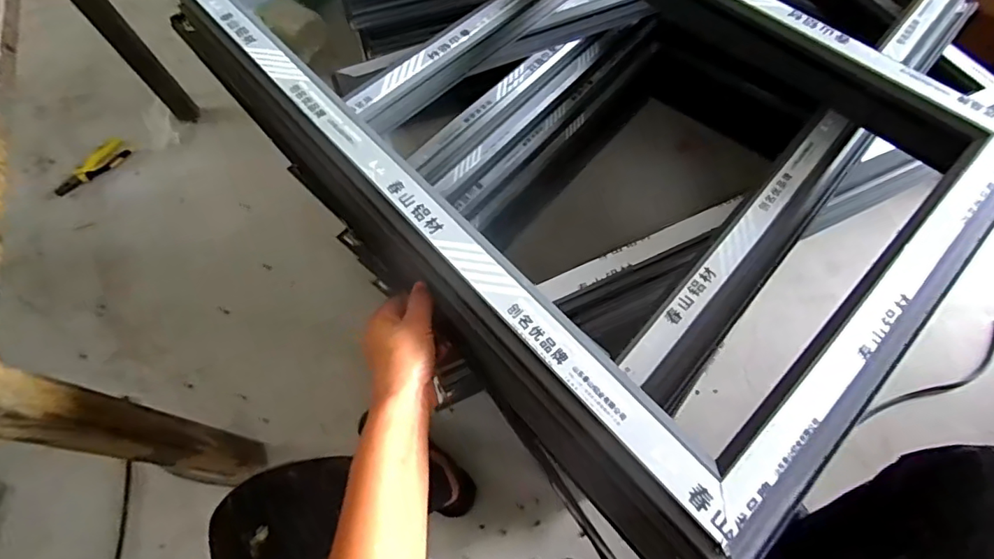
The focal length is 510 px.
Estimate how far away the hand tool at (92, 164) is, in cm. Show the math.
Opposite edges: (53, 192), (129, 146)
Physical size across the view ≈ 22.3 cm
Size in the image = √((129 - 53)² + (192 - 146)²) = 89 px
Distance from the camera = focal length × physical size / size in the image = 510 × 22.3 / 89 = 127.8 cm
